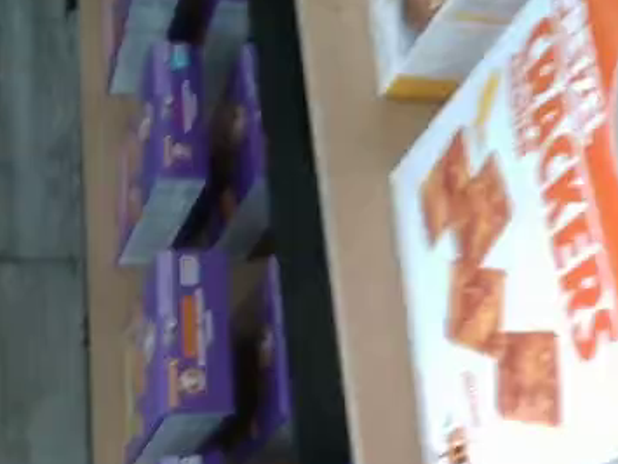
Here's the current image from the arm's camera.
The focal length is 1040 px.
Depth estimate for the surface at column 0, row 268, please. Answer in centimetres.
110.0 centimetres

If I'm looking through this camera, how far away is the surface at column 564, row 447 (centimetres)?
28.3 centimetres

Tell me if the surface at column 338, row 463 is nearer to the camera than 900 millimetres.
yep

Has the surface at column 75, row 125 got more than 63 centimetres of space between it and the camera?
yep

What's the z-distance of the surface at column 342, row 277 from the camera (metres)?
0.391 metres

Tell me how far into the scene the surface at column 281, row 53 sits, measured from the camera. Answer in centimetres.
47.9 centimetres

